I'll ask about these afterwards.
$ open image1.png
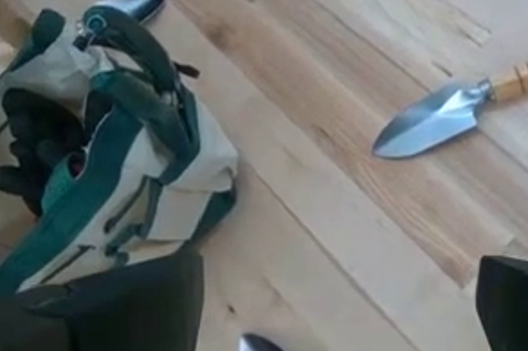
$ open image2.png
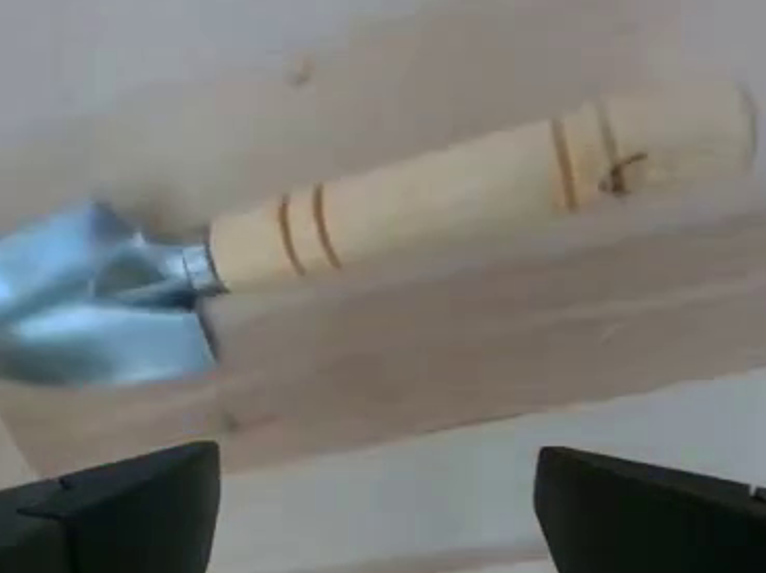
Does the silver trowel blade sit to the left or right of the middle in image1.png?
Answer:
right
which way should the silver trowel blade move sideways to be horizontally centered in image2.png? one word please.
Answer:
right
